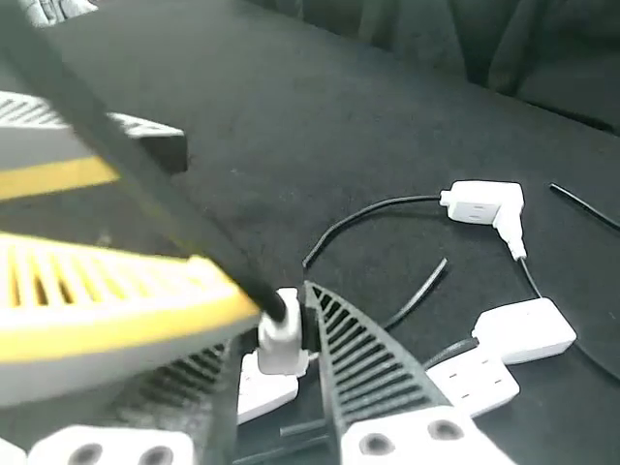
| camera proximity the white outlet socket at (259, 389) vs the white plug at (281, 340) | white plug |
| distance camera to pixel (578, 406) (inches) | 9.9 |
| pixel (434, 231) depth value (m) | 0.335 |
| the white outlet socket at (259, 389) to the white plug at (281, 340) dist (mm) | 151 |
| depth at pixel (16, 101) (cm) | 11.8 |
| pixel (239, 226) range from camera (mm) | 340 |
